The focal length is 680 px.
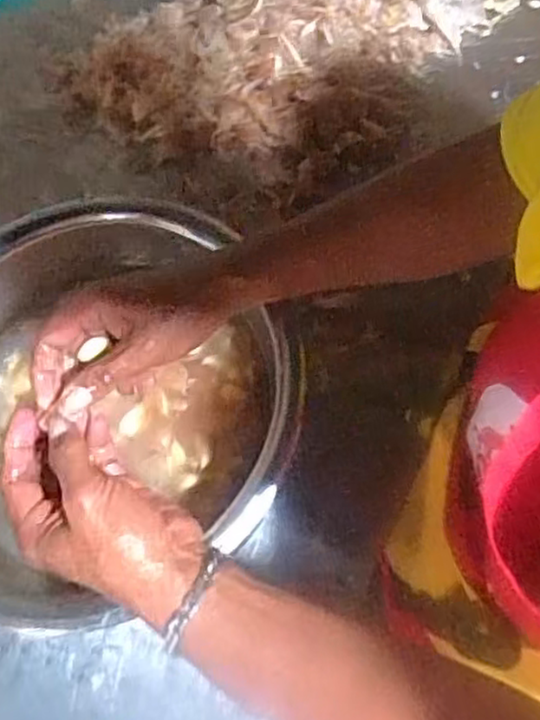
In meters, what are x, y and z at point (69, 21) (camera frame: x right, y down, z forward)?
(-0.219, -0.369, 0.710)

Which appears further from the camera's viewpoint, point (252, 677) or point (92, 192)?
point (92, 192)

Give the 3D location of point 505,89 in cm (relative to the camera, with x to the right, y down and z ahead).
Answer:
(24.0, -27.4, 64.3)

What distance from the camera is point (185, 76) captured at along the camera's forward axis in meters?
0.640

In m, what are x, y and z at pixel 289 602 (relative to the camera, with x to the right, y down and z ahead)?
(0.012, 0.128, 0.395)

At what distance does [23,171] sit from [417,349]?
0.420m

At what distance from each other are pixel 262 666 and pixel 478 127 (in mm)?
510

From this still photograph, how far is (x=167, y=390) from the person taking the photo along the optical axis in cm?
54.7

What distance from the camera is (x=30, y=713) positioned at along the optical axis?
53.1 centimetres

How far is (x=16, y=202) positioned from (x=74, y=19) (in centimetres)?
22.8

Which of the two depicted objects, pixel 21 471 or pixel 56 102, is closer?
pixel 21 471

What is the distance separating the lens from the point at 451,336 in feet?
1.919

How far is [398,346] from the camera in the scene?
592mm

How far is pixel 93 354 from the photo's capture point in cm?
46.7

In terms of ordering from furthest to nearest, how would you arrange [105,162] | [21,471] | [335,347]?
[105,162] > [335,347] > [21,471]

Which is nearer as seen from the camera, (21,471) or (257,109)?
(21,471)

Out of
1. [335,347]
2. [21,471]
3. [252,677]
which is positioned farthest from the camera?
[335,347]

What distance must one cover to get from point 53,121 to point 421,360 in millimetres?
440

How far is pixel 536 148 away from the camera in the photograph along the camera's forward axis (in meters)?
0.362

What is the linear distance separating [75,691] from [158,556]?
0.192 meters

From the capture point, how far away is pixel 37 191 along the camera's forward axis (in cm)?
65.3

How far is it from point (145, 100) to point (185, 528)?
0.429m

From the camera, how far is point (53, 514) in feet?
1.383
